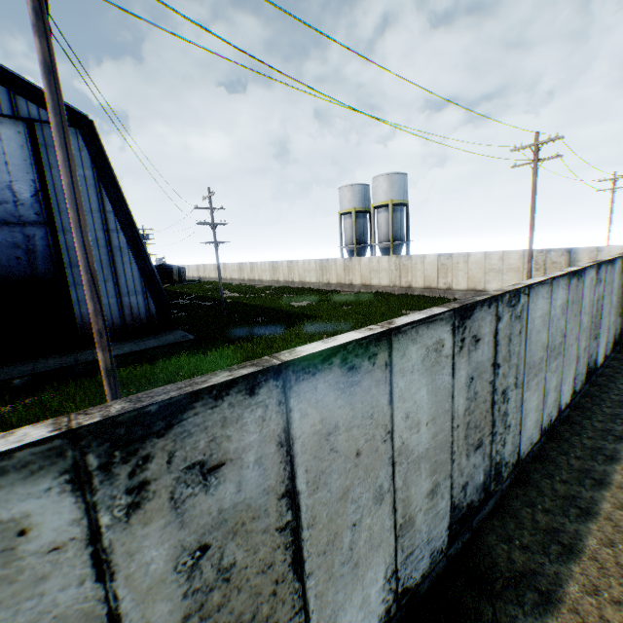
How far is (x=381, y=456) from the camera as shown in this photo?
3.12 metres

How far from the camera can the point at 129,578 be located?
1758 mm

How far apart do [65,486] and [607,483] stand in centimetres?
828

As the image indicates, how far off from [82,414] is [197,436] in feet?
2.03

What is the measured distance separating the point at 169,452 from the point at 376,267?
3022 cm

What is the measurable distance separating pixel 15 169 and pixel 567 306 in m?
20.9

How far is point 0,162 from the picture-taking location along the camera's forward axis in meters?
13.5

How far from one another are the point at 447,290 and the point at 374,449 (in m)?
24.8

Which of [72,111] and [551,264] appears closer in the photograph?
[72,111]

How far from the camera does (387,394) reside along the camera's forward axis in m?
3.09

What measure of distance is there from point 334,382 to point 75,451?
1729mm

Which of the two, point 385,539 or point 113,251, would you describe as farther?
point 113,251

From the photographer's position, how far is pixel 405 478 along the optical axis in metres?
3.45

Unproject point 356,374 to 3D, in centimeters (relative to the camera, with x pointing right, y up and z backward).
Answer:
(40, -56, -277)

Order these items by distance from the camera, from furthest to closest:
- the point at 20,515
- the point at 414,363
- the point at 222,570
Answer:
1. the point at 414,363
2. the point at 222,570
3. the point at 20,515

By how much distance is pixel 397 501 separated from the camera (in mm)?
3396

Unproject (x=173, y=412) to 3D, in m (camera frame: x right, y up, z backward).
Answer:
(-0.80, -0.59, -1.81)

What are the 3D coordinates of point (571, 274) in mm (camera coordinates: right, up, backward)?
(5678, 817, -6793)

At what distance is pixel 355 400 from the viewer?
9.18ft

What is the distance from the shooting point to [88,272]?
5.04m

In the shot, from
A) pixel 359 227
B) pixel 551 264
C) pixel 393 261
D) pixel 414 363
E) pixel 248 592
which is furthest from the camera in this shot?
pixel 359 227

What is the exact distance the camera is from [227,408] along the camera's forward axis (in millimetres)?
2021

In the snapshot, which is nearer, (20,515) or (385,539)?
(20,515)
